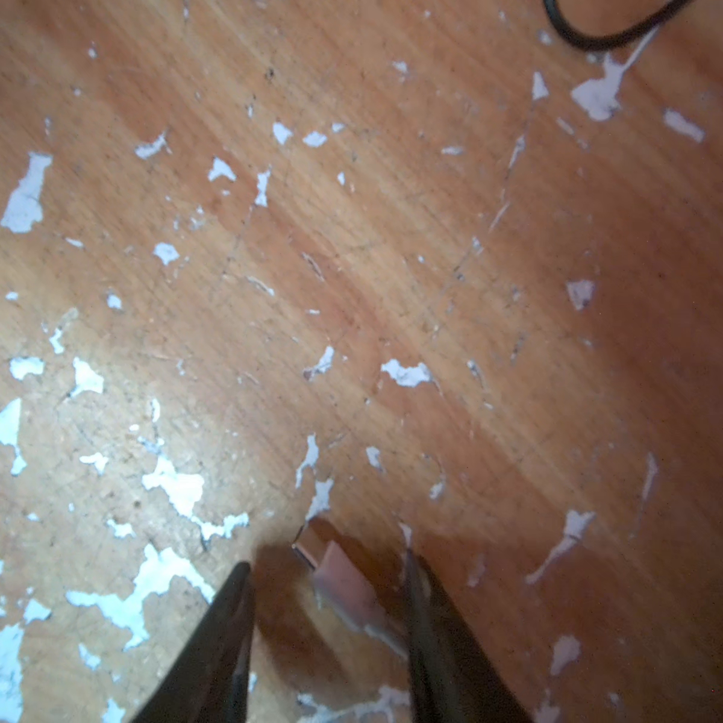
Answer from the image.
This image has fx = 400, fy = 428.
- What's the camera depth reading for the white plug @ (338,576)? Roughly is fine.
- About 4 in
